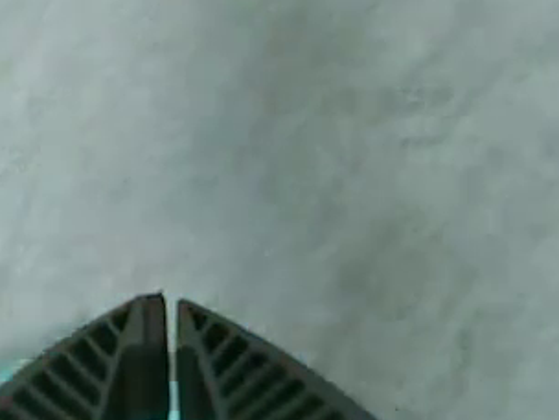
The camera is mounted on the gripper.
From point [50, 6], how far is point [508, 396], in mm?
228 millimeters

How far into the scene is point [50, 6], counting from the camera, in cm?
33.3 centimeters

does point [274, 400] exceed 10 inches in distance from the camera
No

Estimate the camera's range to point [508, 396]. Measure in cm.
28.5 centimeters

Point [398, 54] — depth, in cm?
31.2 centimeters

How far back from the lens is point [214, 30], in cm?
32.3 centimeters

